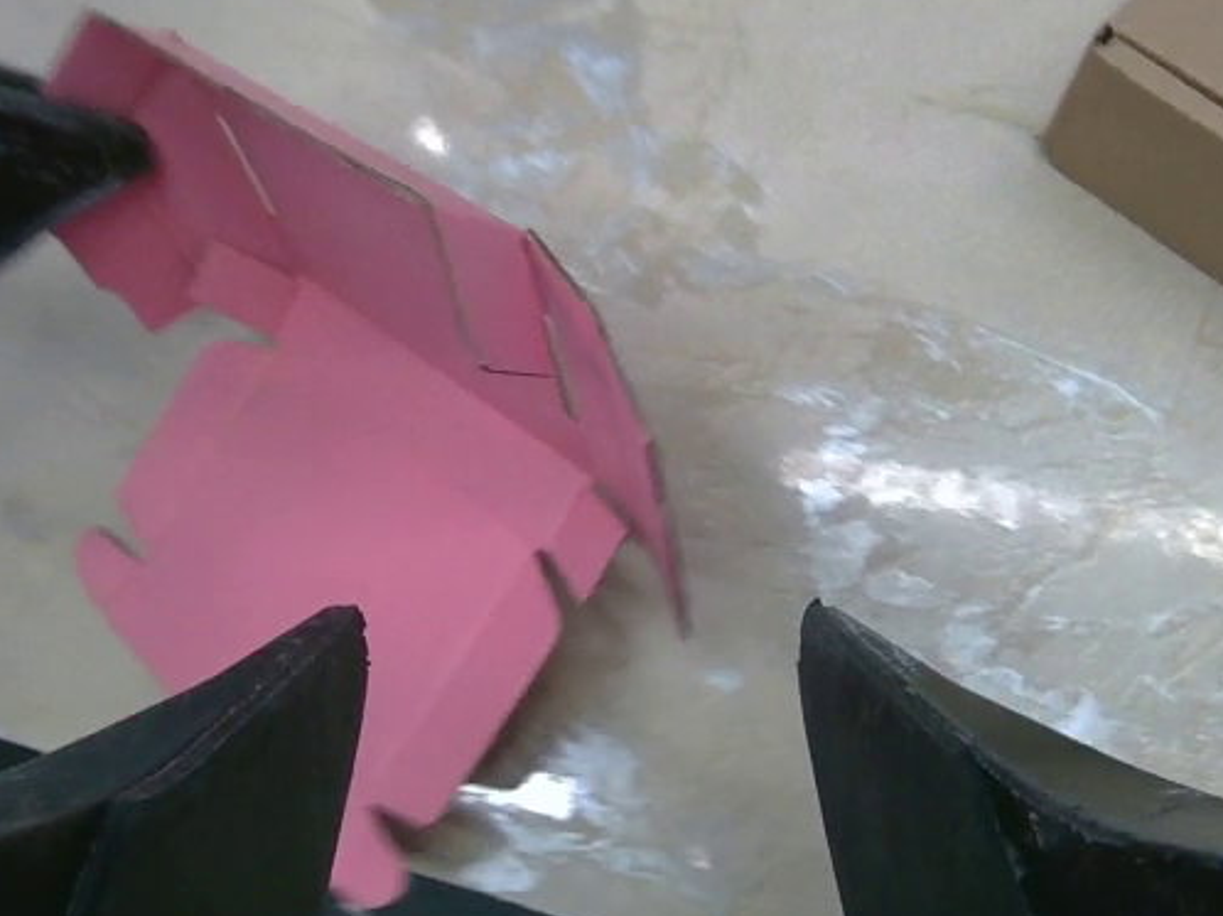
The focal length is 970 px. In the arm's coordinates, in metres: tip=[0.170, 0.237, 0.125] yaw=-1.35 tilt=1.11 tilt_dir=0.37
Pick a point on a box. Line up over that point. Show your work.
Box: at (1202, 116)
Spot straight below the gripper: (705, 666)
Gap right in the picture ≈ 0.115 m
Gap up in the picture ≈ 0.105 m
Picture right, in the arm's axes = (cos(yaw), sin(yaw)) = (cos(-1.35), sin(-1.35)) = (0.219, -0.976)
Picture up, in the arm's axes = (-sin(yaw), cos(yaw)) = (0.976, 0.219)
Move = gap right × picture right + gap up × picture up = 0.115 × (0.219, -0.976) + 0.105 × (0.976, 0.219) = (0.128, -0.089) m
Target = tip + move = (0.170, 0.237) + (0.128, -0.089) = (0.298, 0.148) m
Length of the move = √(0.128² + (-0.089)²) = 0.156 m
Lined up to begin with (within 0.02 m)? 0.156 ≥ 0.02, so no
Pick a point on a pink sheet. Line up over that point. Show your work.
Pink sheet: at (433, 443)
Spot straight below the gripper: (705, 666)
Gap right in the picture ≈ -0.069 m
Gap up in the picture ≈ 0.061 m
Picture right, in the arm's axes = (cos(yaw), sin(yaw)) = (cos(-1.35), sin(-1.35)) = (0.219, -0.976)
Picture up, in the arm's axes = (-sin(yaw), cos(yaw)) = (0.976, 0.219)
Move = gap right × picture right + gap up × picture up = -0.069 × (0.219, -0.976) + 0.061 × (0.976, 0.219) = (0.044, 0.081) m
Target = tip + move = (0.170, 0.237) + (0.044, 0.081) = (0.214, 0.318) m
Length of the move = √(0.044² + 0.081²) = 0.092 m
Lined up to begin with (within 0.02 m)? 0.092 ≥ 0.02, so no
